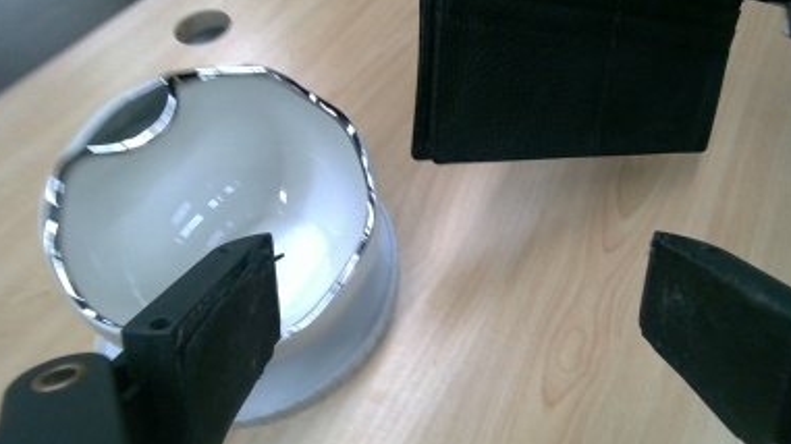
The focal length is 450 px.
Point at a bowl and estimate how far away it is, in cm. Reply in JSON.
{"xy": [216, 158], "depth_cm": 23.7}
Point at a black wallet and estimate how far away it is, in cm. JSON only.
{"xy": [571, 69], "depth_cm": 19.1}
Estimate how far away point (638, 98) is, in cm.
21.4
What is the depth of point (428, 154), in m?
0.176
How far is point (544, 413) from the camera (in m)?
0.221
